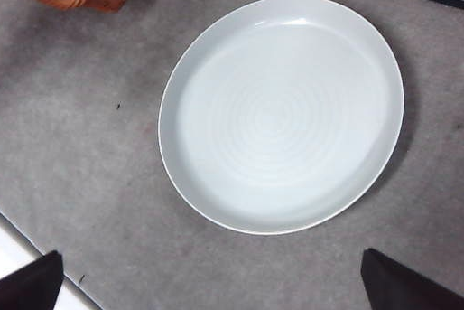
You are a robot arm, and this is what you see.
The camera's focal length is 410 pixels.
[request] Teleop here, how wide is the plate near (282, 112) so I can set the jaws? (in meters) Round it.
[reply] 0.19 m
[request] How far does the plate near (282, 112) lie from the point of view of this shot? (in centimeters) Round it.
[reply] 32 cm
